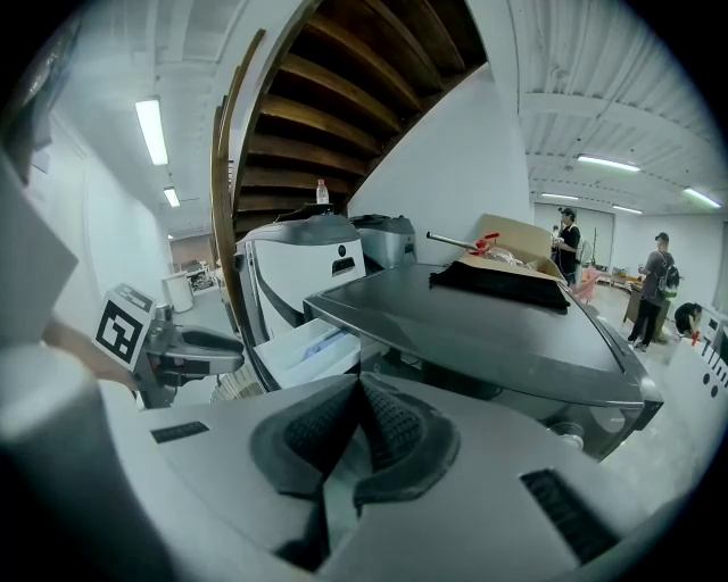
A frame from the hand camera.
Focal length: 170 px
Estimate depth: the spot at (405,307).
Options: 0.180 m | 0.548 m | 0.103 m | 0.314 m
0.314 m
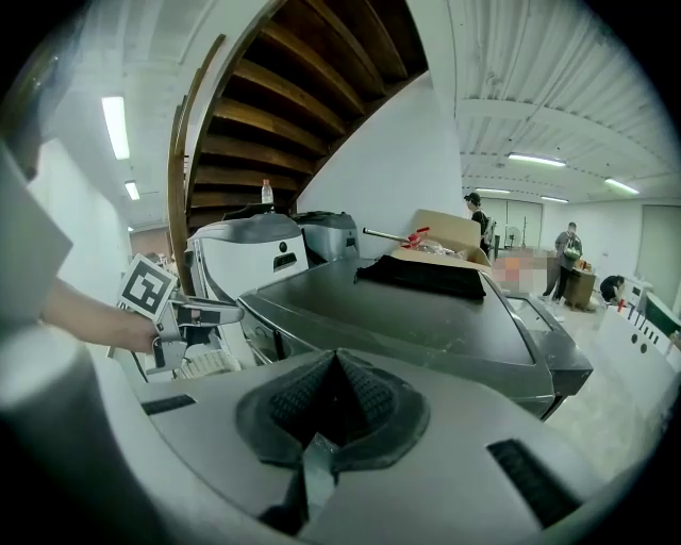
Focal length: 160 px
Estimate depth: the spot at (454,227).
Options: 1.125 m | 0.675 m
1.125 m
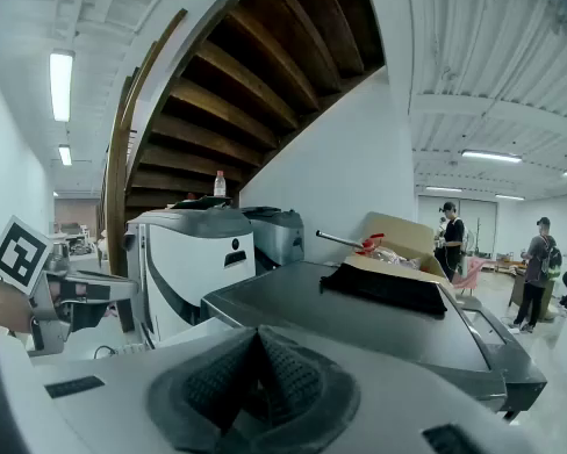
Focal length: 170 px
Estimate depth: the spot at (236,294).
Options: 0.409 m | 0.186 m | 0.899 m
0.409 m
